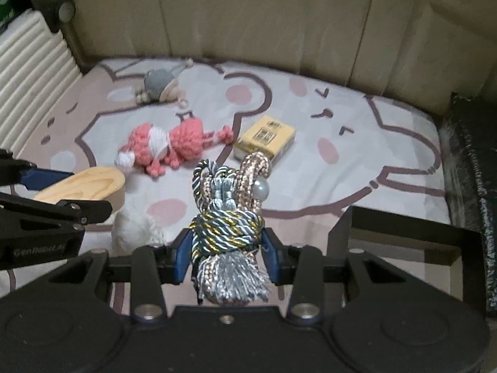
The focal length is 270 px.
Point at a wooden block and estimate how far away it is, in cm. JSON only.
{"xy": [96, 184], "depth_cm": 19.1}
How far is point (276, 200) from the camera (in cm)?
32.0
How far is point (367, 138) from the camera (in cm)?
37.1
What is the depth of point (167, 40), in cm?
47.9
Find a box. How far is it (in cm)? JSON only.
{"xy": [270, 136], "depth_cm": 34.5}
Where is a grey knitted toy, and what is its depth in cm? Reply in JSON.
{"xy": [160, 83], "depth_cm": 40.5}
